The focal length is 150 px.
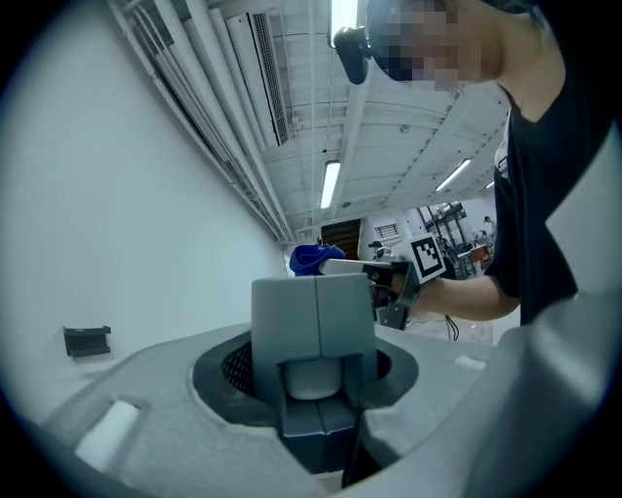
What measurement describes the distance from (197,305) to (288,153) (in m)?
2.008

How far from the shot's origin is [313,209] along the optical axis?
3.072 metres

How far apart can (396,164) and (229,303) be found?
343.2 centimetres

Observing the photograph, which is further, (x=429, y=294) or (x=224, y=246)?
(x=224, y=246)

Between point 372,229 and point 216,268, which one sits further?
point 372,229

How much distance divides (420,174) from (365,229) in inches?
77.59

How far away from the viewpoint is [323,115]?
1.347 meters

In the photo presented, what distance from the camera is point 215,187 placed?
4.496 feet

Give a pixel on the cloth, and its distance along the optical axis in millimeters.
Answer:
(309, 258), 206 millimeters

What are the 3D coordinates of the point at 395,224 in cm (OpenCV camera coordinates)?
(255.4, -68.9, 390.5)

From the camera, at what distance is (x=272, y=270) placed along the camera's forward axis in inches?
115.58

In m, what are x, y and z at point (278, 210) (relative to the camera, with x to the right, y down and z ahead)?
(-0.510, -0.653, 2.510)

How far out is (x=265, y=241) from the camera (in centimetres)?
294.2

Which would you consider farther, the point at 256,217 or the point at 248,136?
the point at 256,217

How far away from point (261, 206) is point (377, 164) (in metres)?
2.219

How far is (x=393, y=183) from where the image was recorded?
2982 millimetres

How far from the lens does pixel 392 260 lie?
21.2 centimetres

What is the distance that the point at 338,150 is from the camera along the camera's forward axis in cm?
191.4
